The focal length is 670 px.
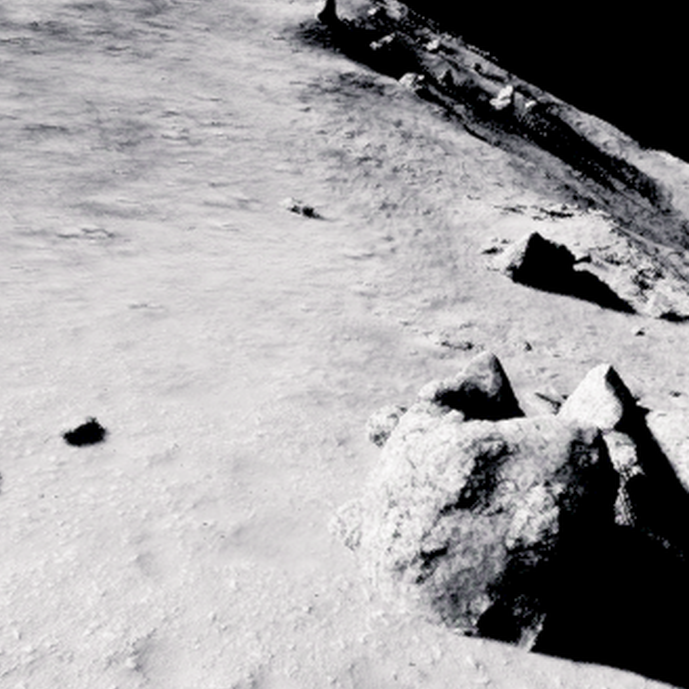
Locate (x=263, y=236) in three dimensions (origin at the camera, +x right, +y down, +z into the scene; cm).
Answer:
(-323, -434, 2602)

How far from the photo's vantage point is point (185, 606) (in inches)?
302

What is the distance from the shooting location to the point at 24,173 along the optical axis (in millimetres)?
23930

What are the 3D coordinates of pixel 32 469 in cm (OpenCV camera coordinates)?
(-434, 170, 926)

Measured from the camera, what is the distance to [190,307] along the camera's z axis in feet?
54.8

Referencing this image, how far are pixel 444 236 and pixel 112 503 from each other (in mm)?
27256

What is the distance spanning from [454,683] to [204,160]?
99.2ft

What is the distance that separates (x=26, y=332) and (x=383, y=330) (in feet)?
32.1

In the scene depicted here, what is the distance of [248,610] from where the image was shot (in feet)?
25.8

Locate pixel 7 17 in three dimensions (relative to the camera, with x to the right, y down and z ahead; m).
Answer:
(-22.25, -21.59, 41.17)

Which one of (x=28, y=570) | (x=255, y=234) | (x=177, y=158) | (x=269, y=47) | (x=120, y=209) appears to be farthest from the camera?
(x=269, y=47)

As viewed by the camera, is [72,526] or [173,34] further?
[173,34]

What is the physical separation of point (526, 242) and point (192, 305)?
56.9ft

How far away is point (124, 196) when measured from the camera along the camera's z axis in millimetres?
25099

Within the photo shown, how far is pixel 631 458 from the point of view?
10439 millimetres

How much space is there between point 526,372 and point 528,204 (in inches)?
945

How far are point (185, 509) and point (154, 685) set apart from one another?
2843 mm

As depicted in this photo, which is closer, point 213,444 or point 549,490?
point 549,490

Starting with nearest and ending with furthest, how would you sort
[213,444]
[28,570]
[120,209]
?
[28,570]
[213,444]
[120,209]

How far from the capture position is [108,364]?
12.8 meters

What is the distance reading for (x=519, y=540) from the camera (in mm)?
8535

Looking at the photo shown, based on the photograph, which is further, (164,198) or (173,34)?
(173,34)

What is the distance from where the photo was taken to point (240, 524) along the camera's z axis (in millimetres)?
9255
